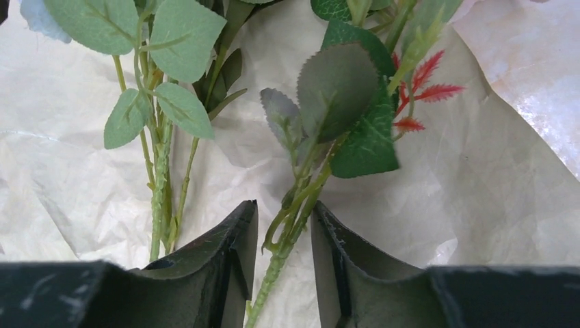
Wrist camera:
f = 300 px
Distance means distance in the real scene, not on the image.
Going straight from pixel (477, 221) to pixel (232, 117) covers 127 millimeters.
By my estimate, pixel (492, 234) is 118 millimeters from the camera.
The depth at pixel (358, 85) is 71 millimeters.
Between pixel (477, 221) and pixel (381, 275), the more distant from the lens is pixel (477, 221).
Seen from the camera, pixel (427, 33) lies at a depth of 84 millimeters.
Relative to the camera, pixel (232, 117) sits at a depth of 164 millimeters.
